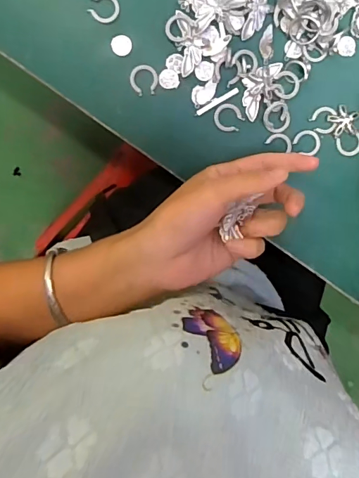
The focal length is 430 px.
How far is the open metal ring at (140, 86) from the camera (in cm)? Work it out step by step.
Endpoints: (141, 64), (141, 96)
Physical span ≈ 2.5 cm
Span in pixels = 96 - 64 = 32 px
Distance from the camera = focal length · physical span / span in pixels = 430 · 2.5 / 32 = 33.6 cm
